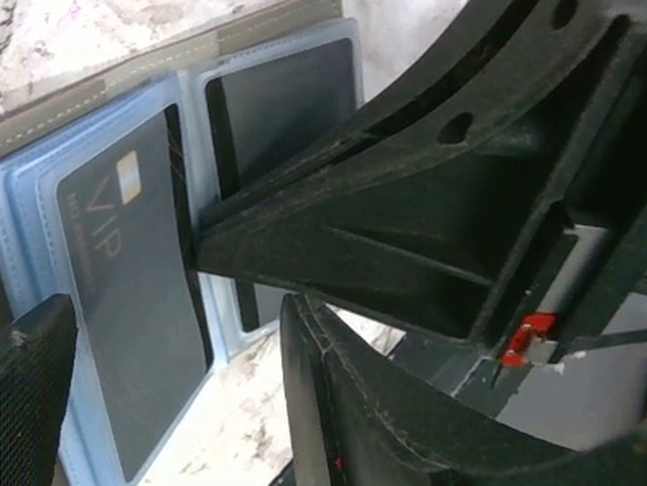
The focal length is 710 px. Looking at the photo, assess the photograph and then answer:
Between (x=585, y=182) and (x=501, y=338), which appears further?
(x=501, y=338)

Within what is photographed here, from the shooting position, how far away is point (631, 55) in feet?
0.50

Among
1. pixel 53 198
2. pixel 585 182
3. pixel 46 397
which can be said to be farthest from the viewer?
pixel 585 182

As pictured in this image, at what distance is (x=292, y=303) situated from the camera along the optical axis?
0.444 feet

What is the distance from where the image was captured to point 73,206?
149mm

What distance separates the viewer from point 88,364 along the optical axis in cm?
16.0

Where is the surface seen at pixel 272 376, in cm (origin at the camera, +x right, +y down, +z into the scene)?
(-2.0, 4.9, 26.3)

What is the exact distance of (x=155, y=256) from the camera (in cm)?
18.2

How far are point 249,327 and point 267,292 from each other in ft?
0.04

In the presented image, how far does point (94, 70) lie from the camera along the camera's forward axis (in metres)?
0.17

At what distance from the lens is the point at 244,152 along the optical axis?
0.674 feet

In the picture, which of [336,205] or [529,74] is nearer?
[529,74]

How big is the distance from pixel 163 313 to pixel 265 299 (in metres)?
0.05

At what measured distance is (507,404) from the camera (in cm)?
47.4

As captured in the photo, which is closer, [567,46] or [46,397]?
[46,397]

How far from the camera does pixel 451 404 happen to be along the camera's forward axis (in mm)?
93

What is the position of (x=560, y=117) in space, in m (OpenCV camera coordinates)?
(0.051, -0.028, 0.165)

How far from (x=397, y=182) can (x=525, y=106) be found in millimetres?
37

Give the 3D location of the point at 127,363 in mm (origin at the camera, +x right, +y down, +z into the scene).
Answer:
(-50, 30, 175)

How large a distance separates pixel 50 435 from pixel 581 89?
0.13 m

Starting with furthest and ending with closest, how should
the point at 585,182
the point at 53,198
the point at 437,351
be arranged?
the point at 437,351 > the point at 585,182 > the point at 53,198

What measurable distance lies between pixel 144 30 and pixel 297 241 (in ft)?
0.23

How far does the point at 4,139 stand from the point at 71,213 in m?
0.02
